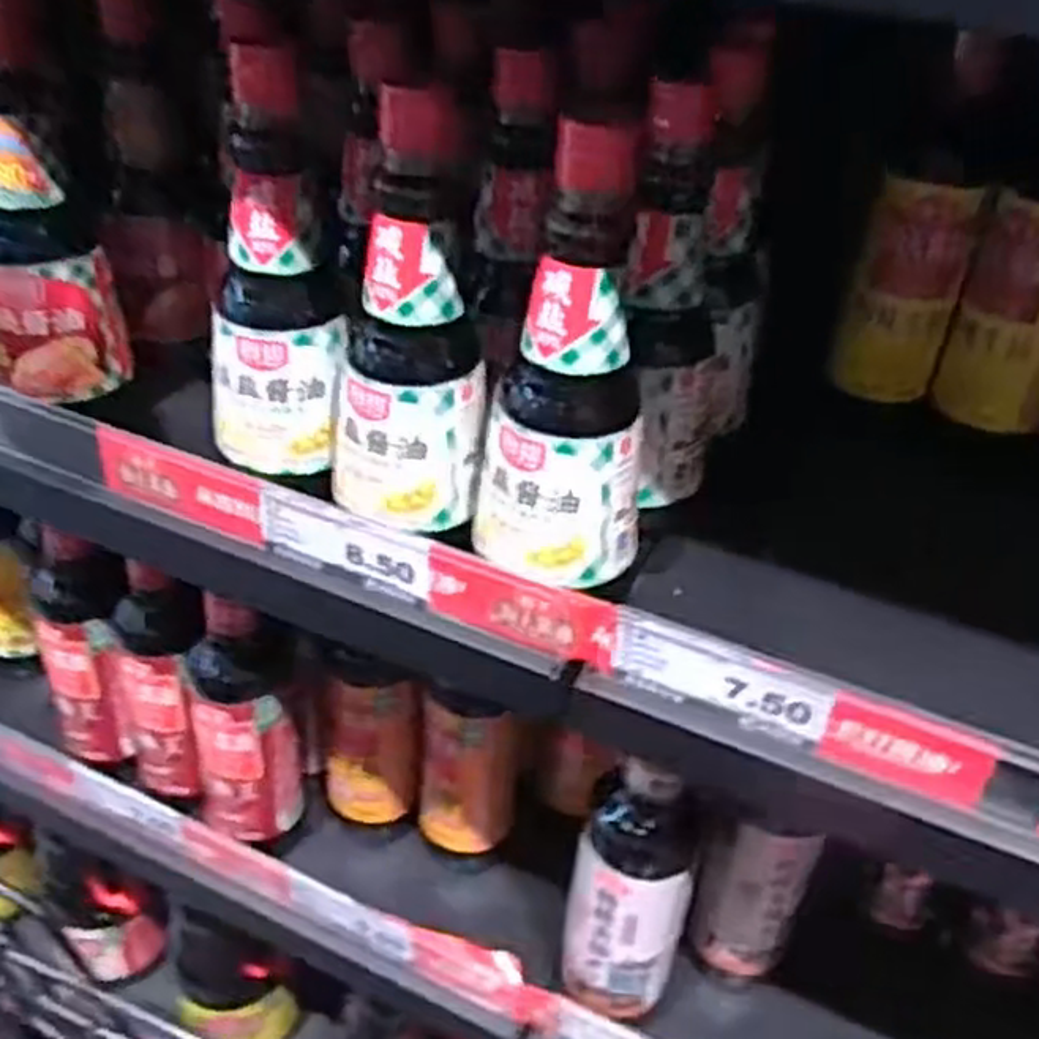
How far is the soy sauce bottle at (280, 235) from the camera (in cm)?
48.6
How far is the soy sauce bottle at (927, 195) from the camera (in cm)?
58.9
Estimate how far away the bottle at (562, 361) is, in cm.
43.5
